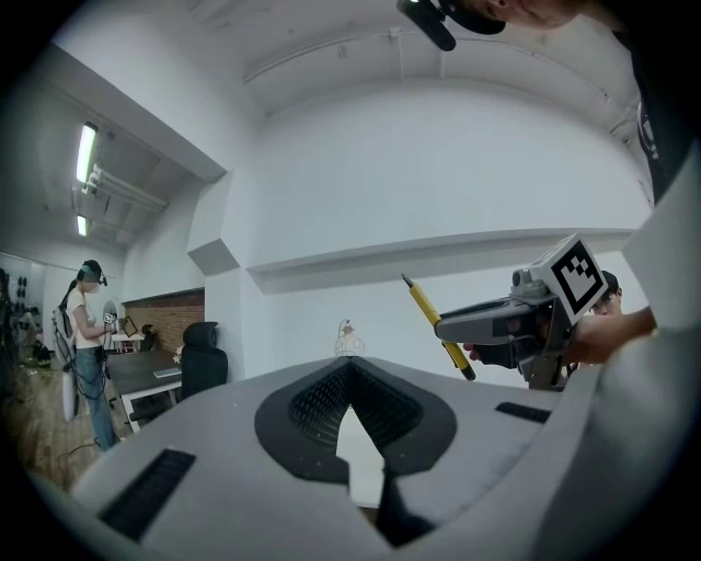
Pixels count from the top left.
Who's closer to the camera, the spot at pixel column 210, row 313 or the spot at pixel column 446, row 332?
The spot at pixel column 446, row 332.
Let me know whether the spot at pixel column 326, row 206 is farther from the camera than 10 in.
Yes.
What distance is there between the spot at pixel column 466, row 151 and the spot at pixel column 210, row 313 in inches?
Around 69.6 in.
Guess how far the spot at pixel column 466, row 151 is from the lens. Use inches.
Around 24.9 in.
